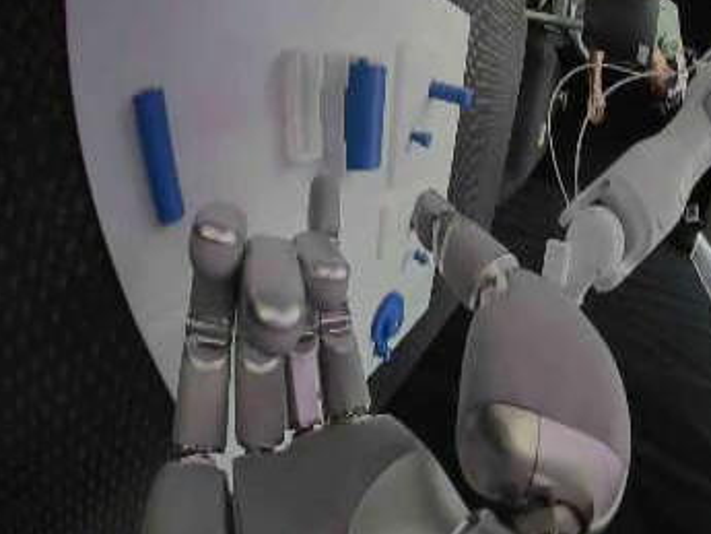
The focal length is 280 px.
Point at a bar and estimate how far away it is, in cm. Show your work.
Location: (153, 151)
Edge pixels: (146, 90), (170, 224)
Apparent span = sqrt((170 - 146)^2 + (224 - 90)^2) = 136 px
Actual span: about 4.9 cm
Depth = focal length * actual span / apparent span = 280 * 4.9 / 136 = 10.1 cm
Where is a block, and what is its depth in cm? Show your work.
Location: (365, 110)
Edge pixels: (345, 115), (384, 115)
Apparent span = 384 - 345 = 39 px
Actual span: about 2.6 cm
Depth = focal length * actual span / apparent span = 280 * 2.6 / 39 = 18.7 cm
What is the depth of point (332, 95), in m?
0.179
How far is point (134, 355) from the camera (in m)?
0.123
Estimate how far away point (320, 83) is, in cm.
16.4
